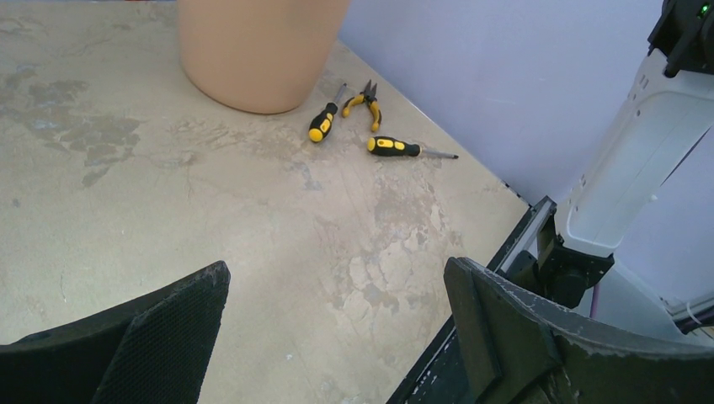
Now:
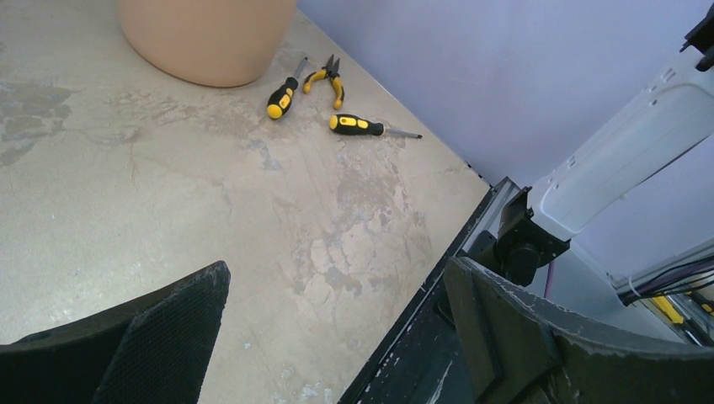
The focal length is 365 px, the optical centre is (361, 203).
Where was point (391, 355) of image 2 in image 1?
[428, 373]
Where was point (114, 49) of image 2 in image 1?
[175, 83]
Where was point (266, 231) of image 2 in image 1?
[307, 248]
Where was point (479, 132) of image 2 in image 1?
[517, 151]
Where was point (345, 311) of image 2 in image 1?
[383, 328]
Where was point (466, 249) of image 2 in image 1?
[504, 269]
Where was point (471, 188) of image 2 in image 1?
[509, 208]
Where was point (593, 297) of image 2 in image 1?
[645, 323]
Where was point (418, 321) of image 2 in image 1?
[455, 340]
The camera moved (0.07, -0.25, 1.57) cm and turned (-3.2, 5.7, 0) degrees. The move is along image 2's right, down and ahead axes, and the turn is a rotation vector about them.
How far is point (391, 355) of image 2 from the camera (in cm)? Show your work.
Same point in image 1: (428, 373)
Lens distortion: small
Without the rotation = (428, 373) rotated by (3.2, -5.7, 0) degrees = (390, 347)
Parallax in y = 347 - 355 = -8 px, too small to triangulate
Depth ≈ 38.9 cm
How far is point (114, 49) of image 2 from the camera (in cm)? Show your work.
Same point in image 1: (175, 83)
Lens distortion: small
Without the rotation = (175, 83) rotated by (3.2, -5.7, 0) degrees = (122, 52)
Parallax in x = 122 - 114 = 8 px, too small to triangulate
Depth ≈ 45.8 cm
